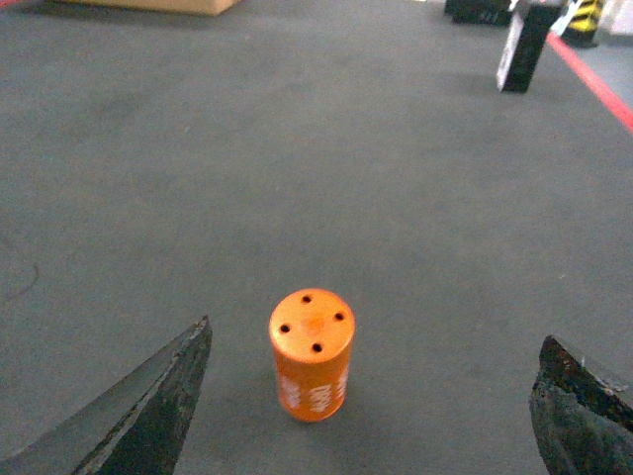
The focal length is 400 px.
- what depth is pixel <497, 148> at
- 20.4 in.
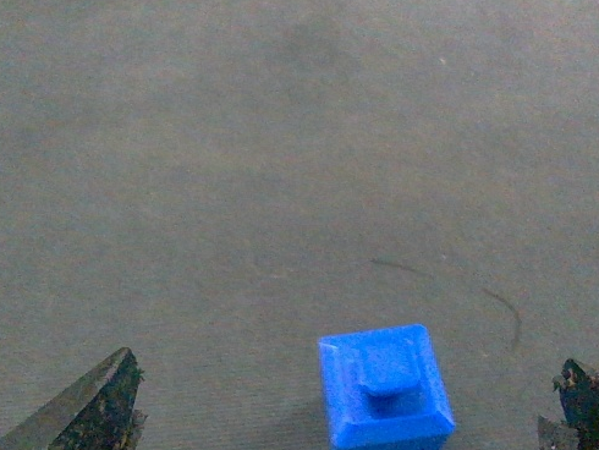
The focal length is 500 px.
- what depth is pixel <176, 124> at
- 17.4 in.
